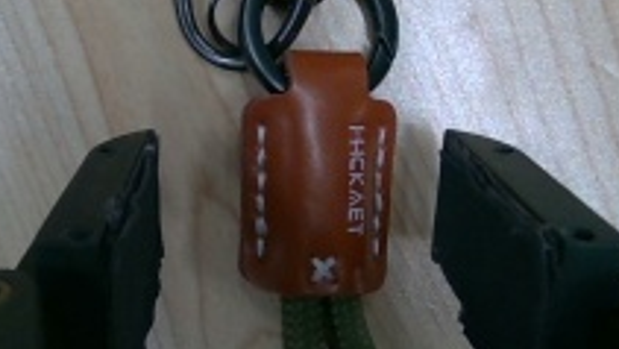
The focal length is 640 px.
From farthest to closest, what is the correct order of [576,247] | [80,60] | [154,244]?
[80,60] > [154,244] > [576,247]

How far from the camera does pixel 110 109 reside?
0.11 meters

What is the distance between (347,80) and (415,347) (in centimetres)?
5.2

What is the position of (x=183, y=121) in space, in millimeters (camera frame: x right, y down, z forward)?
(-23, -10, 113)

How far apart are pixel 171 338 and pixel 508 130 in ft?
0.24

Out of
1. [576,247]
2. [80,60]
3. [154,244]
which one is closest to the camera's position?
[576,247]

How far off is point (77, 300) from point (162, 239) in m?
0.05

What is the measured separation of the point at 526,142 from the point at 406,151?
0.84 inches

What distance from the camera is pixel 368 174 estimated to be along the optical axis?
106 millimetres

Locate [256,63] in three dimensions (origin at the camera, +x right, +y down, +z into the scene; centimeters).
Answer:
(-0.9, -1.9, 10.5)

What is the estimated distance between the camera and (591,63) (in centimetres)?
11.6

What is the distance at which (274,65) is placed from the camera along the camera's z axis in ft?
0.35

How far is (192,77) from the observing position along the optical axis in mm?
112

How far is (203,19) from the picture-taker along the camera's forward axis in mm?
111

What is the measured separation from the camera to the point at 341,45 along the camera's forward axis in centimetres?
11.3

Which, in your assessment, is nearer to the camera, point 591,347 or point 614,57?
point 591,347

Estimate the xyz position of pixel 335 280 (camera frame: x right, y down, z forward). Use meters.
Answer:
(0.004, 0.017, 0.105)

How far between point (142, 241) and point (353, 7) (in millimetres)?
58

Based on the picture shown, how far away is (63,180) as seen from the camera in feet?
0.37

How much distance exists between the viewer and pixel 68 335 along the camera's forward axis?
0.07m

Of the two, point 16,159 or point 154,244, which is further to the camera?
point 16,159

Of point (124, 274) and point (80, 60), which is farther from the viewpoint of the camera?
point (80, 60)
